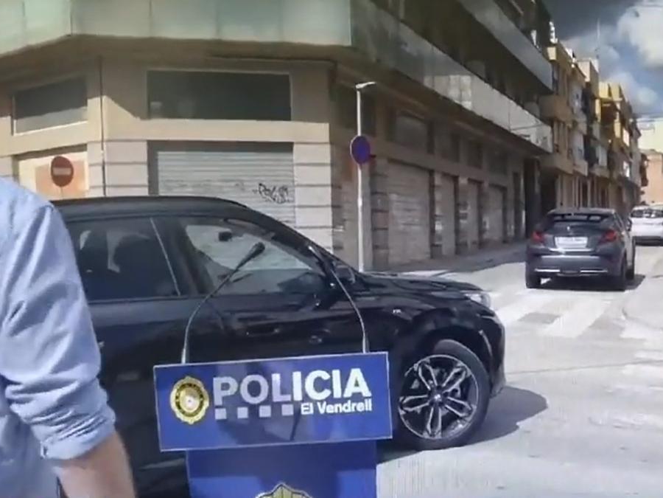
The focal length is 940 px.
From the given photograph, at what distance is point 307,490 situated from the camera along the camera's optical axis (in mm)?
3389

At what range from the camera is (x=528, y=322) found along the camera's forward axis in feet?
42.1

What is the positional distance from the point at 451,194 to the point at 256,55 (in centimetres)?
1249

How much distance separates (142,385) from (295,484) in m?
1.29

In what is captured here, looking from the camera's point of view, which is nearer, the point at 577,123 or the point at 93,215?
the point at 93,215

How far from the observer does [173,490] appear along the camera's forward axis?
4634 millimetres

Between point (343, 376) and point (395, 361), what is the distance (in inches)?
83.7

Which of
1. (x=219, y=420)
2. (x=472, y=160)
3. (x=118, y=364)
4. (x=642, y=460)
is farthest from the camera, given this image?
(x=472, y=160)

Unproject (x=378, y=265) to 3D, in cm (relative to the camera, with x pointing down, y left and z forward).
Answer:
(40, -114, 2299)

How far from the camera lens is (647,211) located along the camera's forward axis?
3550cm

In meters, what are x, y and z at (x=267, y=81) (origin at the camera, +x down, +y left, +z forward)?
(-3.51, 1.34, 19.85)

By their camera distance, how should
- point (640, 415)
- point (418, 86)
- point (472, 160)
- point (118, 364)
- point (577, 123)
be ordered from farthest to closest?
point (577, 123)
point (472, 160)
point (418, 86)
point (640, 415)
point (118, 364)

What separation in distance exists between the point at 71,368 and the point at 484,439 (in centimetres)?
482

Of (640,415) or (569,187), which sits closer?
(640,415)

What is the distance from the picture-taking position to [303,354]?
4858 mm

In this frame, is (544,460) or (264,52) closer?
(544,460)

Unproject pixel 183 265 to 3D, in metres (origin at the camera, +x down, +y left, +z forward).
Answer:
(0.08, 0.72, 4.64)

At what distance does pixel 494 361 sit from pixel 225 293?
6.66ft

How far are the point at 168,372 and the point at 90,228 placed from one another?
143 cm

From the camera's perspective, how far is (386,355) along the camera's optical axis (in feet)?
10.9

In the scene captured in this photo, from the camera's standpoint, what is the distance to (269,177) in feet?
65.1

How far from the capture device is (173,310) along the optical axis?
4.54 meters

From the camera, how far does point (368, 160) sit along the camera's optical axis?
2069 cm
